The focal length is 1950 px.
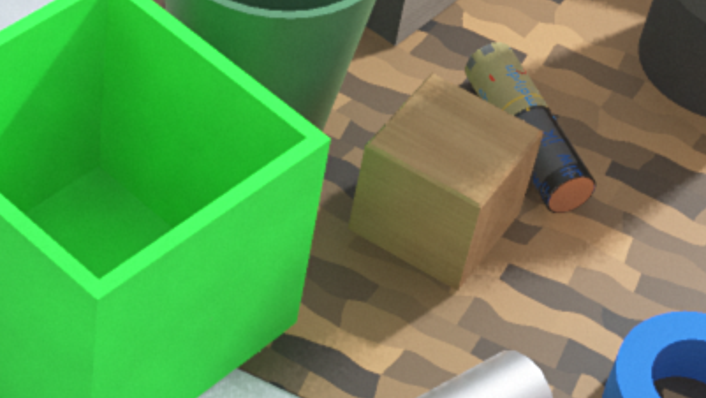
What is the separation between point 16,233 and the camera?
50.7 centimetres

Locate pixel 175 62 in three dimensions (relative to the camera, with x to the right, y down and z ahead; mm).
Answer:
(-52, -40, 569)

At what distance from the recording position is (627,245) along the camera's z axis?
64.4cm

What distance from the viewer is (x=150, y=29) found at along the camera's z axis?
56.9 centimetres

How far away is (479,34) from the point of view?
0.70 m

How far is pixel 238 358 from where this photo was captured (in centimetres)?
58.6

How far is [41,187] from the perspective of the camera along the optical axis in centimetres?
61.3

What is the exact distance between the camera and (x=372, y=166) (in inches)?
23.84

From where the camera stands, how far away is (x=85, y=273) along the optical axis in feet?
1.64

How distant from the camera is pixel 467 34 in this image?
702mm
